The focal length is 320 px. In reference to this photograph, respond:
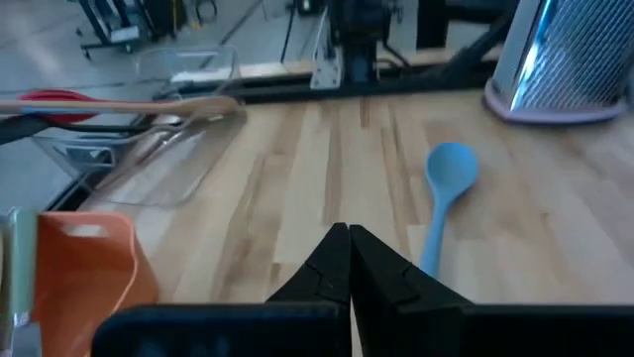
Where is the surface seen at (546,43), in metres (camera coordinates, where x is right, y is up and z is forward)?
(0.267, 0.163, 0.374)

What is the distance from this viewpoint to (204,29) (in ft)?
13.25

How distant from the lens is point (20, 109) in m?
0.34

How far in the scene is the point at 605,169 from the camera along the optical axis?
0.35 meters

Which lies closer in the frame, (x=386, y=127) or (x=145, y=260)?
(x=145, y=260)

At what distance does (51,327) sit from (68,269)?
5.3 centimetres

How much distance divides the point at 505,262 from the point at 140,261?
1.023 feet

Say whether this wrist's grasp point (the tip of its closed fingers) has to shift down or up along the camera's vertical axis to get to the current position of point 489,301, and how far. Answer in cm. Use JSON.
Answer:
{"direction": "down", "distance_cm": 7.8}

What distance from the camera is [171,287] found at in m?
0.30

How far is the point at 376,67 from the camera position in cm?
53.1

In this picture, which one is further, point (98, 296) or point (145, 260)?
point (98, 296)

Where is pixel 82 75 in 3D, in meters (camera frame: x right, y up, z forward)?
(-2.417, 1.078, 3.239)

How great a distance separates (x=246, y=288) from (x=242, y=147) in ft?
0.76

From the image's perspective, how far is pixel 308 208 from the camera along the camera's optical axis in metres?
0.36

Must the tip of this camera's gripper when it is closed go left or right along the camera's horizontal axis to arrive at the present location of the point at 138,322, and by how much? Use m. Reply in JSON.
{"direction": "left", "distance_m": 0.031}

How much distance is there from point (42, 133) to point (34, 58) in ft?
15.90

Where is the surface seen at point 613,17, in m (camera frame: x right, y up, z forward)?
(0.319, 0.178, 0.346)

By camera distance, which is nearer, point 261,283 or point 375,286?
point 375,286

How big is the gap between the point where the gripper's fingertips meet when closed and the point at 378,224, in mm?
228

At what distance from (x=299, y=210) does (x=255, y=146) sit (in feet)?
0.50

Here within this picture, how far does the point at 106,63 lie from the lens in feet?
11.31

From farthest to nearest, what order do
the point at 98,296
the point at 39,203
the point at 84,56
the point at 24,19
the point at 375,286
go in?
the point at 24,19 > the point at 84,56 > the point at 39,203 > the point at 98,296 > the point at 375,286

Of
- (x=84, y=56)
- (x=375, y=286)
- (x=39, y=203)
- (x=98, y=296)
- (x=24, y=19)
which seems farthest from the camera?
(x=24, y=19)

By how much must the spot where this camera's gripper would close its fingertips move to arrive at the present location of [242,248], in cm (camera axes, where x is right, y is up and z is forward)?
(-9.0, -4.9, 21.9)

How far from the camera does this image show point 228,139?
485 mm

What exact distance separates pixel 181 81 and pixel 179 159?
0.770 feet

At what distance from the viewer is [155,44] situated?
3837 millimetres
